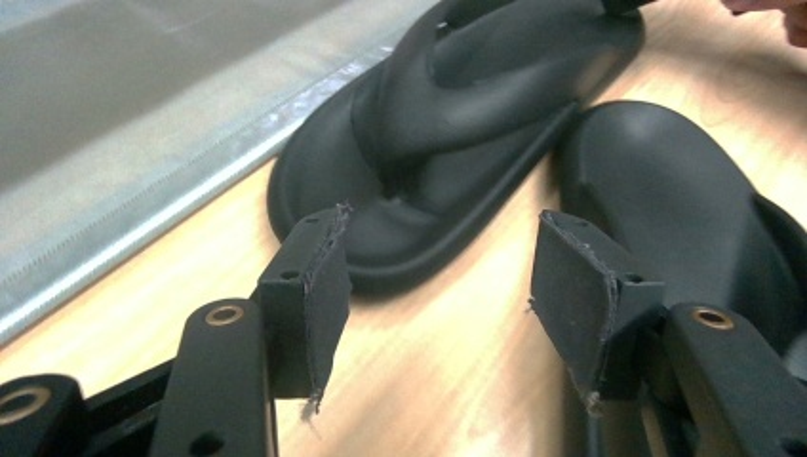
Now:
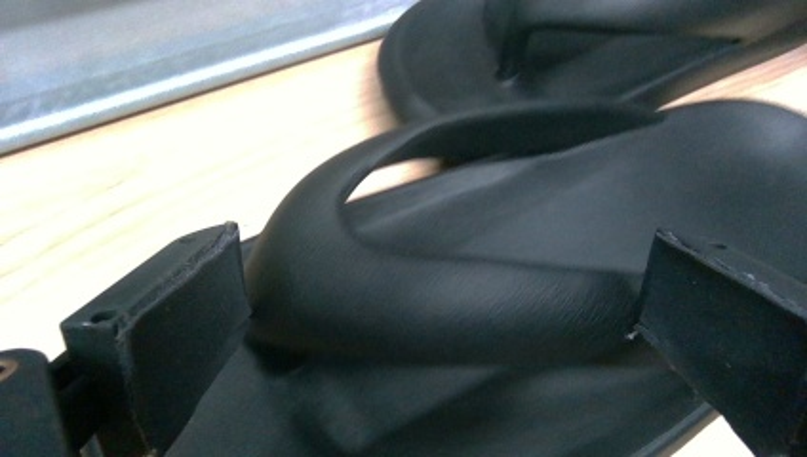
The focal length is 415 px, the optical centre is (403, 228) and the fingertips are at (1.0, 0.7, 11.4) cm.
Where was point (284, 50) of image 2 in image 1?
[191, 197]
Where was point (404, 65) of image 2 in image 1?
[289, 203]
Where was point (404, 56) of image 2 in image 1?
[289, 194]
